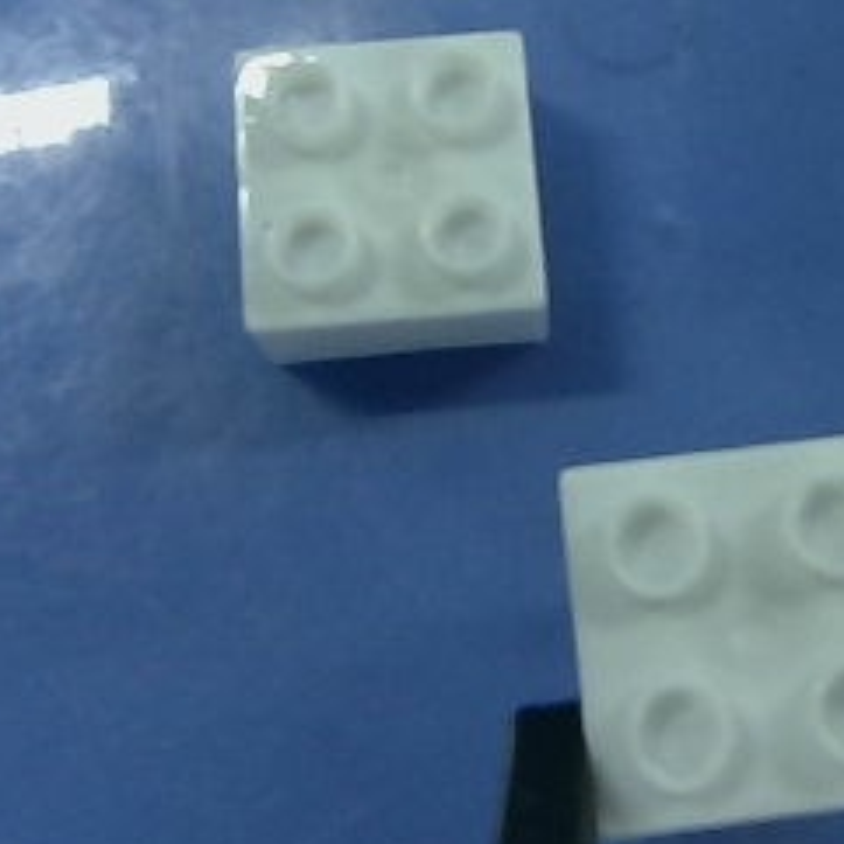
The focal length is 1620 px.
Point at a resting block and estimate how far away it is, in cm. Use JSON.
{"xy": [390, 187], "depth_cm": 17.2}
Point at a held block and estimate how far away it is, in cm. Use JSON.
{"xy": [761, 632], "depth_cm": 14.3}
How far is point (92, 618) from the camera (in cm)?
17.8
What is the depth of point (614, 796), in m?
0.139
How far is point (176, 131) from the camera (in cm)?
19.4
